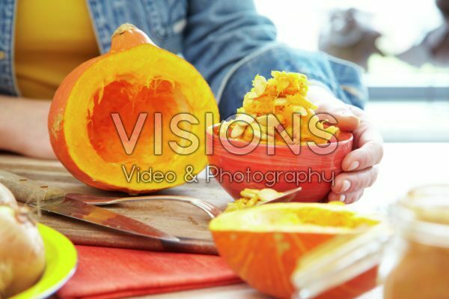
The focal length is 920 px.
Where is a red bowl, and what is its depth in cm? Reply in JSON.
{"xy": [277, 165], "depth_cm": 86.2}
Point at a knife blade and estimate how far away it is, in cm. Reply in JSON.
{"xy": [101, 217], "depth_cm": 83.8}
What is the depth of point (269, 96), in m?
0.883
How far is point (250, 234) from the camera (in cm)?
67.9
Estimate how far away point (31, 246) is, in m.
0.693
